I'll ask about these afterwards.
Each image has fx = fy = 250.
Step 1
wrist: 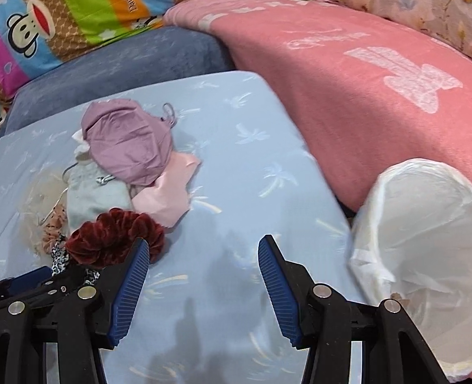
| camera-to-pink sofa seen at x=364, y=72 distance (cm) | 34.8 |
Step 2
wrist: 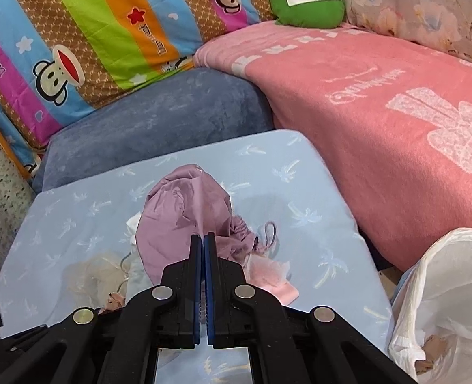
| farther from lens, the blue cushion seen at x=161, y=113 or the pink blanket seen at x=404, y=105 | blue cushion |
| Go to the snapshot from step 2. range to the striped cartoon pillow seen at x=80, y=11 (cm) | 55.6 |
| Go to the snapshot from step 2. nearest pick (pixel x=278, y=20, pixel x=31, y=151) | pixel x=31, y=151 |
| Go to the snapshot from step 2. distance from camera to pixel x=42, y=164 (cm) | 77.1 |
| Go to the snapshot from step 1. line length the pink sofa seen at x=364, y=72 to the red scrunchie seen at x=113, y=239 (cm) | 43.0 |
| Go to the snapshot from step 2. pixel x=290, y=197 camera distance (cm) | 35.8 |
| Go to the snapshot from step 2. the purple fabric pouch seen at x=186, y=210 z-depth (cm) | 15.2 |
